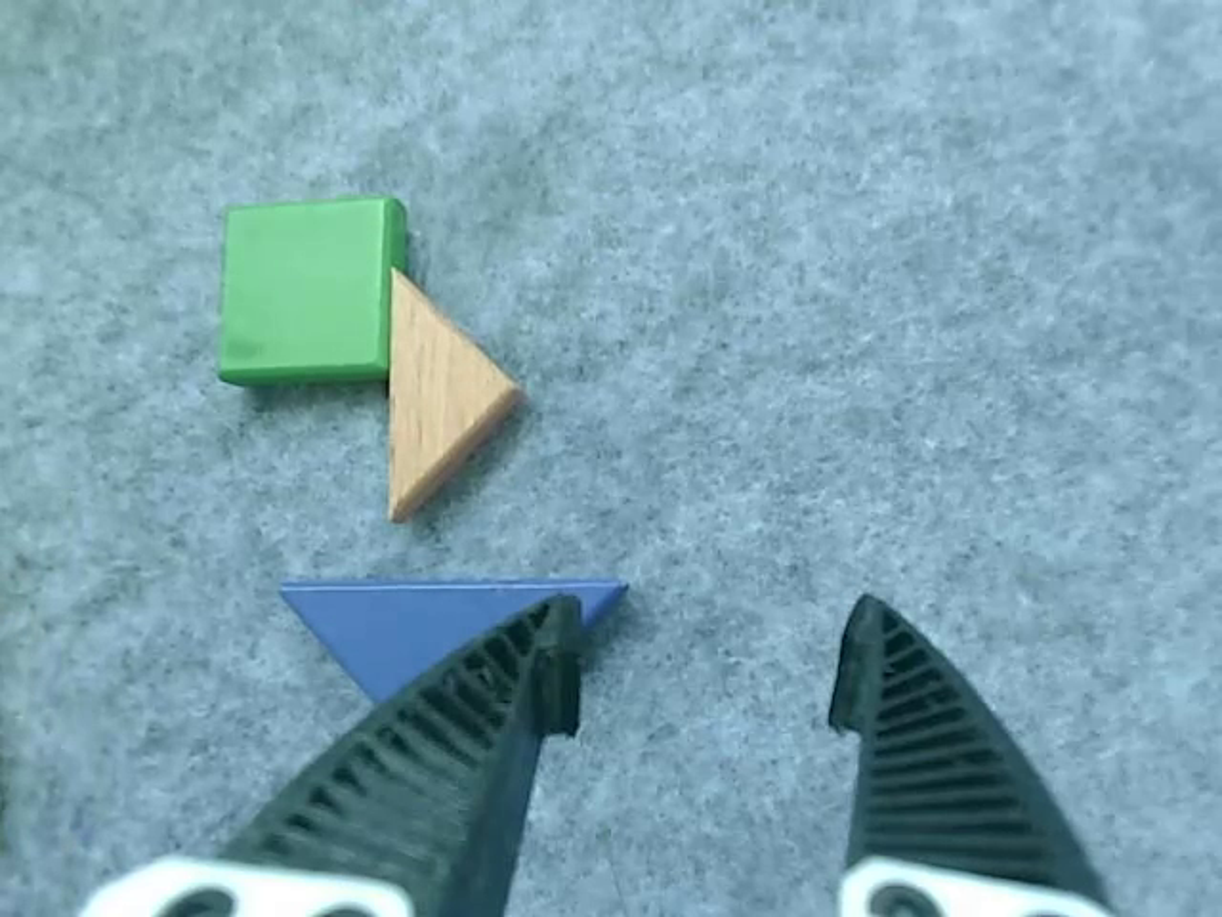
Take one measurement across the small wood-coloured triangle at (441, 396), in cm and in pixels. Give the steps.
True size ≈ 2.5 cm
Endpoints: (390, 396), (522, 396)
Size in pixels = 522 − 390 = 132 px
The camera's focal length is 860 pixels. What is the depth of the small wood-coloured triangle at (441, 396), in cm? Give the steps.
Depth = focal length × true size / size in pixels = 860 × 2.5 / 132 = 16.3 cm
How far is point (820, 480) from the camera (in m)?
0.16
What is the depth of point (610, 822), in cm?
15.6
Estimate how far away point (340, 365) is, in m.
0.16
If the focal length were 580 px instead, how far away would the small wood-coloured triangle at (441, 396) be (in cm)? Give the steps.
Depth = focal length × true size / size in pixels = 580 × 2.5 / 132 = 11.0 cm
